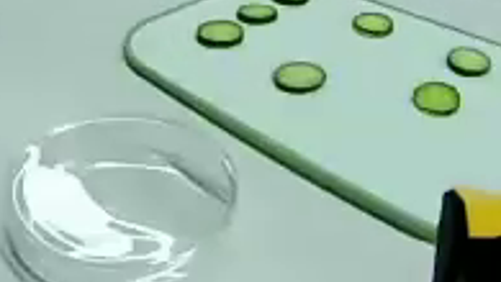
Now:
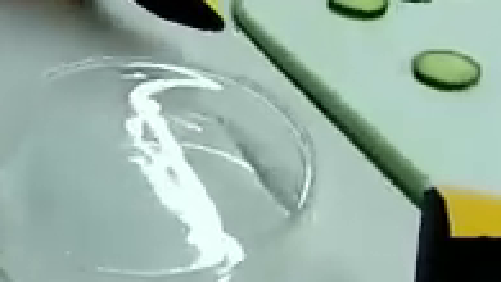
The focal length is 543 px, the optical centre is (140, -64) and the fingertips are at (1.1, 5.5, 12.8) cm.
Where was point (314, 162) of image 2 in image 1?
[233, 165]
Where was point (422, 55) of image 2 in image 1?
[279, 69]
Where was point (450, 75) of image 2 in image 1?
[303, 81]
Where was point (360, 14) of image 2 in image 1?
[224, 43]
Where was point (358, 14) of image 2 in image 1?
[222, 44]
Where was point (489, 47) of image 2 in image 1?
[328, 52]
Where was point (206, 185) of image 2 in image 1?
[155, 195]
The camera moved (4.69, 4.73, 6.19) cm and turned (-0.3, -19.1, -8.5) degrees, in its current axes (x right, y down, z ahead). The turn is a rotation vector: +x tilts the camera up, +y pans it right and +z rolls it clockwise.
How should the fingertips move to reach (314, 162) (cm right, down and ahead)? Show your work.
Match in image 1: (233, 165)
Lens distortion: too large to triangulate
Depth by eye ≈ 17.2 cm
Right of the camera ≈ 6.1 cm
Down from the camera ≈ 8.0 cm
From the fingertips = (right, down, depth) - fingertips = (6.1, 8.0, 17.2) - (1.1, 5.5, 12.8) = (5.0, 2.5, 4.4) cm
Would the fingertips close on that exact spot? no
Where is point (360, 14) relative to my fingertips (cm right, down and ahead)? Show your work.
Match in image 1: (224, 43)
Lens distortion: large, but it mostly cancels out here
Corrected for the turn = (224, 43) rotated by (0.3, 19.1, 8.5) degrees = (407, 79)
Parallax in y = 79 - 14 = 65 px
Pixels from centre = 79 - (-64) = 143 px
Depth = (focal length · move down - pixels from centre · move ahead) / parallax = (543 · 4.73 - 143 · 6.19) / 65 = (2568.39 - 885.17) / 65 = 1683.22 / 65 = 25.9 cm
Right of the camera ≈ 11.2 cm
Down from the camera ≈ 3.9 cm
From the fingertips = (right, down, depth) - fingertips = (11.2, 3.9, 25.9) - (1.1, 5.5, 12.8) = (10.1, -1.6, 13.1) cm
Would the fingertips close on that exact spot? no
